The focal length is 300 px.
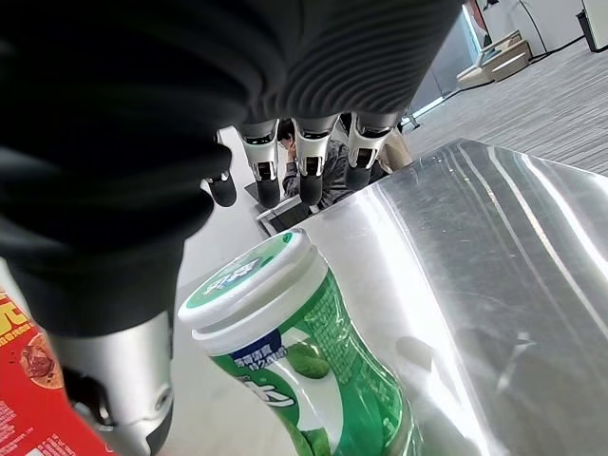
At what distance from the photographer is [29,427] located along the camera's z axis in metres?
0.199

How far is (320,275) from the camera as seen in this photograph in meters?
0.114

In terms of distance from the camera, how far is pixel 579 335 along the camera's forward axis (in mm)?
131

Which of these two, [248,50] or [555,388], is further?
[555,388]

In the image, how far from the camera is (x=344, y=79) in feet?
0.218

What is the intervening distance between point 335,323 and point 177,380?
26.3cm

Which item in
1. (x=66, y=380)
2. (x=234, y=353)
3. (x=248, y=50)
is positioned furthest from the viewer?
(x=234, y=353)

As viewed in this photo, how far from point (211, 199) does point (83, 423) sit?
0.239m

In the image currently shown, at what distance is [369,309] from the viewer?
0.780 feet

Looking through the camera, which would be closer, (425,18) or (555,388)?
(425,18)

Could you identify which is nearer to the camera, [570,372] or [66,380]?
[66,380]

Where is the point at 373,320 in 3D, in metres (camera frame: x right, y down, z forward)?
(0.065, 0.058, 0.222)

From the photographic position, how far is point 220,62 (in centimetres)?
4.5

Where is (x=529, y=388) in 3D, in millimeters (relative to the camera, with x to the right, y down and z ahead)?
(103, 62, 125)

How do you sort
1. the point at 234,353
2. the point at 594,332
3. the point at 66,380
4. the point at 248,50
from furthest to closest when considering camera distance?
1. the point at 594,332
2. the point at 234,353
3. the point at 66,380
4. the point at 248,50

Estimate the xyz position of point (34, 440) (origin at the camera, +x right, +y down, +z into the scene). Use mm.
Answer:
(-170, 133, 198)

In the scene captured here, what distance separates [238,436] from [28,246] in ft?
0.638

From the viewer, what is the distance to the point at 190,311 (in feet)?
0.359

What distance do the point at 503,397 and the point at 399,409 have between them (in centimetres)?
4.4

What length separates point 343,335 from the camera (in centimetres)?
12.2

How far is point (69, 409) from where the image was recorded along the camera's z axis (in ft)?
0.690

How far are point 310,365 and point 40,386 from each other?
20.6cm

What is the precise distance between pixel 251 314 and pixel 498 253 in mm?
197
